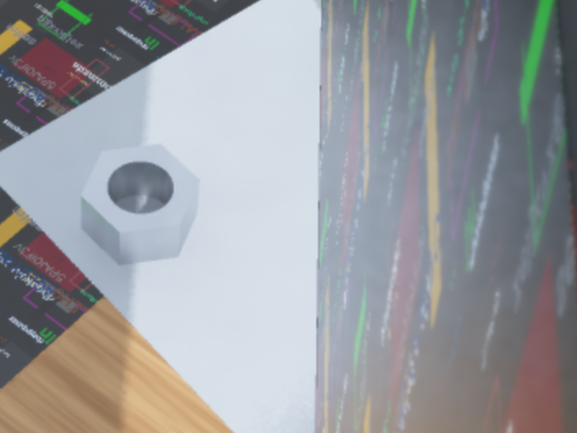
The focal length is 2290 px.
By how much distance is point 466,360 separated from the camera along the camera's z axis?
0.312 meters

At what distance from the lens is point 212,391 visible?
813 millimetres

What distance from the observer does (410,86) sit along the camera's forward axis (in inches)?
16.35

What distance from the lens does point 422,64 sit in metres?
0.396
